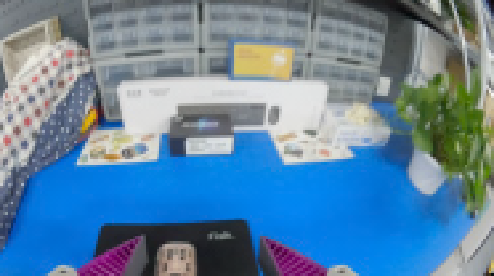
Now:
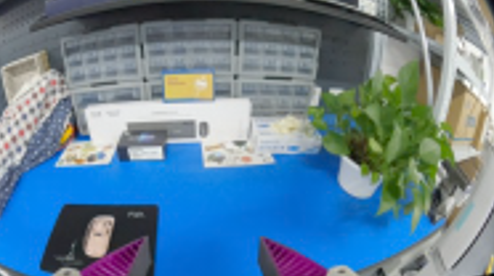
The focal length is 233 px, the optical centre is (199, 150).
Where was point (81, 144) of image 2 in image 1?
[108, 133]
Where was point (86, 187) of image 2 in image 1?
[130, 195]
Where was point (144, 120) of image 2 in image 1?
[202, 102]
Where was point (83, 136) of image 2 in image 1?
[111, 123]
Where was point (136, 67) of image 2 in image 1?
[191, 33]
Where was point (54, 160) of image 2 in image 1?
[74, 156]
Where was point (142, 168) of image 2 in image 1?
[204, 165]
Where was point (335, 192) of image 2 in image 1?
[408, 189]
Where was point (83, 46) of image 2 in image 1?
[117, 4]
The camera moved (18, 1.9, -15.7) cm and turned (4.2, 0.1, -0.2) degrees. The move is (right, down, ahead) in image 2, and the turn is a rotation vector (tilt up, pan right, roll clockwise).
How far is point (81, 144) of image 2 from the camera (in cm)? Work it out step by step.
In image 1: (108, 133)
Lens distortion: too large to triangulate
Estimated depth ≈ 78.1 cm
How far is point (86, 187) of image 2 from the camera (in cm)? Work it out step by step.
In image 1: (130, 195)
Lens distortion: too large to triangulate
Estimated depth ≈ 59.4 cm
